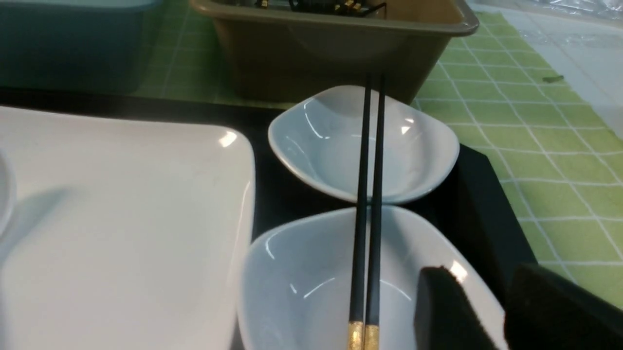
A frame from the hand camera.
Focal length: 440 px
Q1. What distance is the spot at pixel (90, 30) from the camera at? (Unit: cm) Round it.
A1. 33

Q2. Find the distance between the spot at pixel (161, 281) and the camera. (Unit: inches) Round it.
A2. 10

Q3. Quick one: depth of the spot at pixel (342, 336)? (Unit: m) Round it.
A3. 0.23

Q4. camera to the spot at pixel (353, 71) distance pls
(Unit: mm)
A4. 373

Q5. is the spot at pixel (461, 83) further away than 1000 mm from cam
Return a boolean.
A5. false

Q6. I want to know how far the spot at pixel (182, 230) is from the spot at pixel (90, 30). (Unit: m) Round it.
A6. 0.17

